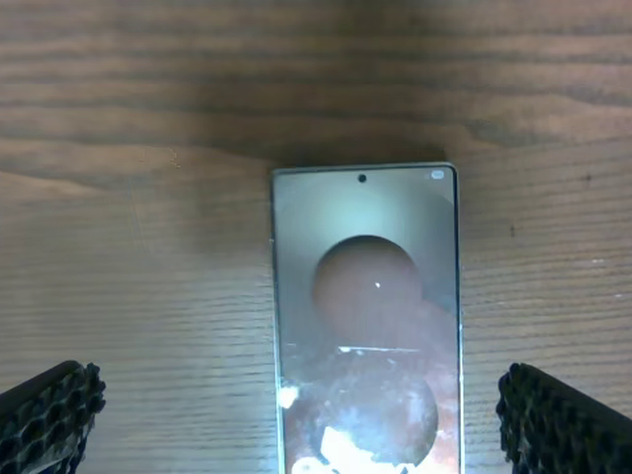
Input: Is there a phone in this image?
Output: Yep
